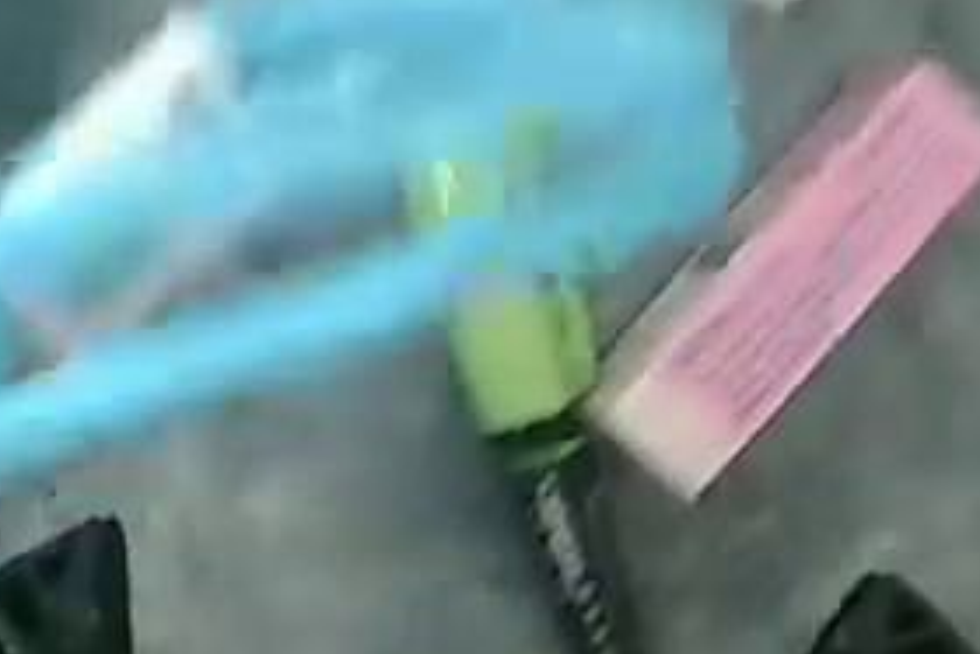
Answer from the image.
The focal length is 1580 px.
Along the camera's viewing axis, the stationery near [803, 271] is 7.3 inches out.
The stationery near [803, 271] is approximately 0.8 inches in width.
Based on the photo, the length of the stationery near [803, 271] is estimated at 2.4 inches.
